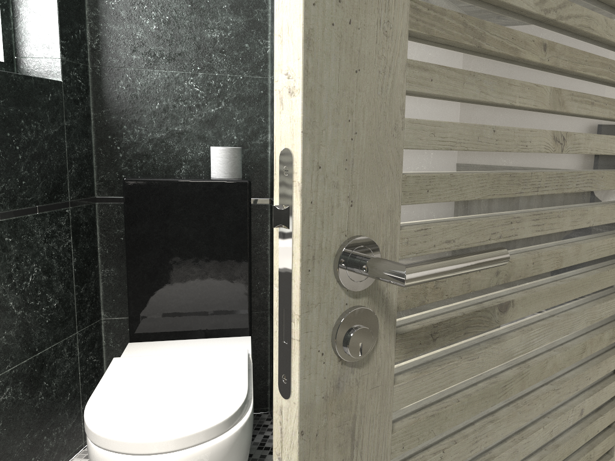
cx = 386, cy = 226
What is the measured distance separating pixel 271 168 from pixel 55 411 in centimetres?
131

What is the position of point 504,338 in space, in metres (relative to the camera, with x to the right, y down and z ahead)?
(0.19, 0.18, 0.83)

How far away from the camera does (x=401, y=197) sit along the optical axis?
0.62 m

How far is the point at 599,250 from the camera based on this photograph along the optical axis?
1001 mm

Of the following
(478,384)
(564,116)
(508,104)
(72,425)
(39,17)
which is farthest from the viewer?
(72,425)

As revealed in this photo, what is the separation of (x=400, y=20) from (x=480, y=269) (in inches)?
11.6

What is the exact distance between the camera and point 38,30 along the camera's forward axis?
2006 millimetres

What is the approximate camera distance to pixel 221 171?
7.25 feet

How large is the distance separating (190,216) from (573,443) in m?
1.69

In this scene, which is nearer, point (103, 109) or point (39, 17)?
point (39, 17)

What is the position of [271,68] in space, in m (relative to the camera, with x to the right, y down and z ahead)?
(-0.51, -0.71, 2.34)

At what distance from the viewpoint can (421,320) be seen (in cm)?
70

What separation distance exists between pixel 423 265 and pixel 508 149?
0.29 m

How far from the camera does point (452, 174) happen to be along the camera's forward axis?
0.68m

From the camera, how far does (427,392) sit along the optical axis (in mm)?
702

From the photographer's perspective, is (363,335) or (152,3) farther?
(152,3)

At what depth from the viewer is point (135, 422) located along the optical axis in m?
1.50

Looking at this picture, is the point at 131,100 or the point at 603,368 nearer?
the point at 603,368

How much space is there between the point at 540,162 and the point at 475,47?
259 millimetres

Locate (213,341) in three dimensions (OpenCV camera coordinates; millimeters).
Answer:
(-716, 475, 2172)

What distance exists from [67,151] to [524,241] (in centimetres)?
195

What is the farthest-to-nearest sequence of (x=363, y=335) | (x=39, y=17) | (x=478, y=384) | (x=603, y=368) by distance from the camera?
(x=39, y=17), (x=603, y=368), (x=478, y=384), (x=363, y=335)

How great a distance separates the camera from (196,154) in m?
2.35
